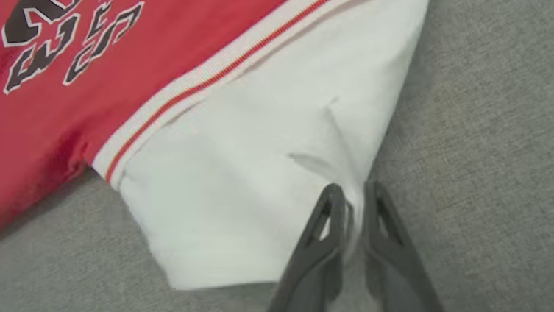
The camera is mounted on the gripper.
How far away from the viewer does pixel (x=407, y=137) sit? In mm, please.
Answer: 119
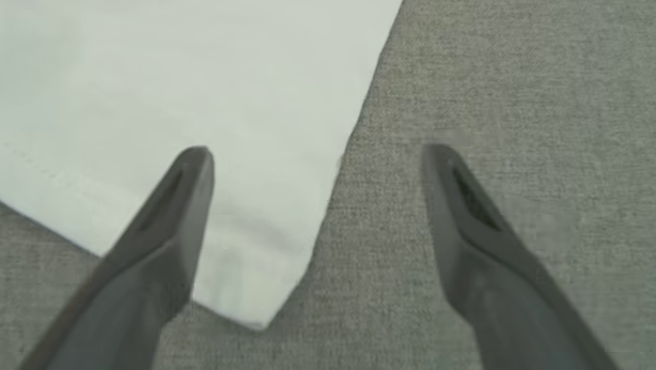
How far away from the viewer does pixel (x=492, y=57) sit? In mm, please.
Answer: 161
